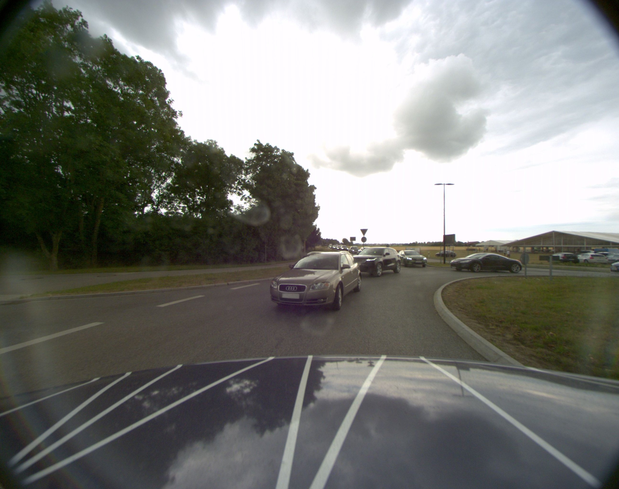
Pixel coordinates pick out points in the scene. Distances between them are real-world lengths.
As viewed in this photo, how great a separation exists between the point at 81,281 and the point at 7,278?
4.97 meters

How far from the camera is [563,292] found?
21.4 feet

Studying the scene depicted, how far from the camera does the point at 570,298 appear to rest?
5.73 meters

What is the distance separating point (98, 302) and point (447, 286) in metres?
13.2

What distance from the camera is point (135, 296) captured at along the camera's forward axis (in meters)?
7.82

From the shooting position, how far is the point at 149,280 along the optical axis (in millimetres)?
11332

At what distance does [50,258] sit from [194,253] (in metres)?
7.97

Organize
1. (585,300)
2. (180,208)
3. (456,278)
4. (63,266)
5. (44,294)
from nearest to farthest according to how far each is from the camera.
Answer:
(585,300)
(44,294)
(456,278)
(63,266)
(180,208)

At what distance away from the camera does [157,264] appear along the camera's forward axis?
685 inches

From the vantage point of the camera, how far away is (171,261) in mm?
17812

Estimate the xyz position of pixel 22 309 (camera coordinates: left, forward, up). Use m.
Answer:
(8.63, 6.50, -1.85)

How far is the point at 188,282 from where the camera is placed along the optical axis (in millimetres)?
10548

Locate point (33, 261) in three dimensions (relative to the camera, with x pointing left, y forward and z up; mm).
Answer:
(18611, 14575, -952)

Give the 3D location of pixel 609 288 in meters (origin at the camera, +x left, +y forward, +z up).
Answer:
(-8.77, 6.39, -1.23)

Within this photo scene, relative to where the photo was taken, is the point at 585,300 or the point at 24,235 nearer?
the point at 585,300

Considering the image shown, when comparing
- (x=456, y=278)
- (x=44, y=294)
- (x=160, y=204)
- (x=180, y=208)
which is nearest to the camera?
(x=44, y=294)

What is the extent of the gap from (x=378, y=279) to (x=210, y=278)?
916cm

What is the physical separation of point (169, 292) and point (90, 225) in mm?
13933

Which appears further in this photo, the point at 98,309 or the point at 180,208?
the point at 180,208

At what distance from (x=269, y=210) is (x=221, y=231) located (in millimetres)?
6020

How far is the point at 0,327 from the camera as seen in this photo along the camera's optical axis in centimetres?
489

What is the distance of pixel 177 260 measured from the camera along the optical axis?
17857mm

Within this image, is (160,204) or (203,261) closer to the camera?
(203,261)
